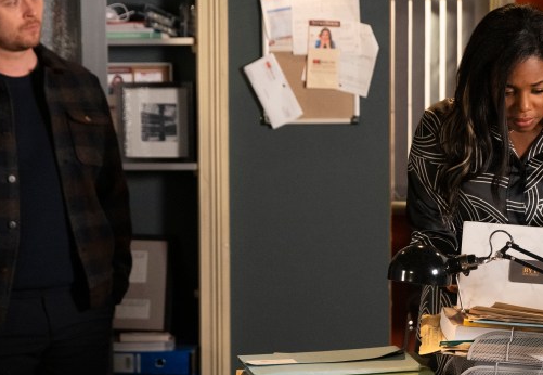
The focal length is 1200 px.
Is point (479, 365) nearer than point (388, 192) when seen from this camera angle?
Yes

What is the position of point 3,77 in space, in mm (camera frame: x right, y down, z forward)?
(-702, -288, 3201)

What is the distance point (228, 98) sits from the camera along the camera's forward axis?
404cm

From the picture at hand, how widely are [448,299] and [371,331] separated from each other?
153 cm

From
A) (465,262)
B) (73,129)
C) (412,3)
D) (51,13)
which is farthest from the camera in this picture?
(412,3)

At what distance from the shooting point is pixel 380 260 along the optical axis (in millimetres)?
4108

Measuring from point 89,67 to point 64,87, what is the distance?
547mm

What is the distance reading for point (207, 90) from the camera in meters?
4.00

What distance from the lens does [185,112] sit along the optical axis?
13.5 ft

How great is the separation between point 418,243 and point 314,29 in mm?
1945

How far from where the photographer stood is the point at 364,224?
409 centimetres

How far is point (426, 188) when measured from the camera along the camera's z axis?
267 cm

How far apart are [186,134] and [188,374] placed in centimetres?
82

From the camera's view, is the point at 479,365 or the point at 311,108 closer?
the point at 479,365

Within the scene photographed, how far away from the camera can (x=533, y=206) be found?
2.54 m

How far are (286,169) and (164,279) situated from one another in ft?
1.85

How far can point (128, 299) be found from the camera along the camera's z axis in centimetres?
411

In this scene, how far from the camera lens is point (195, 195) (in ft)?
14.2

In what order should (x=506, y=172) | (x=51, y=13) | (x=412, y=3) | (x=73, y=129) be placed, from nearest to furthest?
(x=506, y=172) < (x=73, y=129) < (x=51, y=13) < (x=412, y=3)

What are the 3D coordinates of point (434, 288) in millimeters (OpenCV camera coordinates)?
(355, 221, 2591)

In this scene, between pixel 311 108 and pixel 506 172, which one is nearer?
pixel 506 172

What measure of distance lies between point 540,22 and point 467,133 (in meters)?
0.28

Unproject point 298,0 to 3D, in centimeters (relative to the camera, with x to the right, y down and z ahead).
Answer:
(9, -62, 404)
